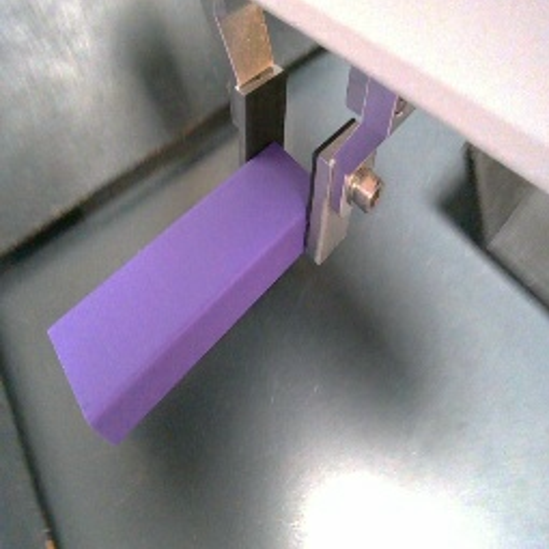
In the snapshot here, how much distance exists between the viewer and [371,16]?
65mm

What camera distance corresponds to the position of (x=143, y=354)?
0.115 meters

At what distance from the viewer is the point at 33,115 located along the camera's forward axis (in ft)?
0.526

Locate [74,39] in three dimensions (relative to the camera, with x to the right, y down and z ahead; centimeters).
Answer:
(-10.1, -8.9, 16.7)

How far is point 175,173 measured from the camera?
0.195m

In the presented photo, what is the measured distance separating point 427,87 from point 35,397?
16.2cm

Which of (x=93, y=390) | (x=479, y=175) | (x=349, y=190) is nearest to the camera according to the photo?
(x=93, y=390)

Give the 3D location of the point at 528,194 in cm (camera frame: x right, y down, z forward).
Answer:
(13.9, -3.3, 18.4)

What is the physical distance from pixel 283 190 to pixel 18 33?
0.451 ft

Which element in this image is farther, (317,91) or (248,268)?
(317,91)

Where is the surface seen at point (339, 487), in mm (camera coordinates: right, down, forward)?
(24, 61, 127)

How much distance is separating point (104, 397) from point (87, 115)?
11.8cm

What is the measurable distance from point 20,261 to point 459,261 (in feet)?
0.731

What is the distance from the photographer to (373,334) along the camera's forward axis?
15.5 cm

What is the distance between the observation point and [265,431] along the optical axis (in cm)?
13.5

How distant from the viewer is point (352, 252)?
174mm

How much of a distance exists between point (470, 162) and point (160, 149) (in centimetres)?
16.1

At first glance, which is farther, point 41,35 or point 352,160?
point 41,35

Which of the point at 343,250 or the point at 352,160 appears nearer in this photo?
the point at 352,160

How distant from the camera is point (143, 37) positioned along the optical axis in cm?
18.2

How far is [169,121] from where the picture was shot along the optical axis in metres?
0.190

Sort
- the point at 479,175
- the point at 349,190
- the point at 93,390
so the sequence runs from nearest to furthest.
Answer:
the point at 93,390 → the point at 349,190 → the point at 479,175

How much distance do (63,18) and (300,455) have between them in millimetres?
191
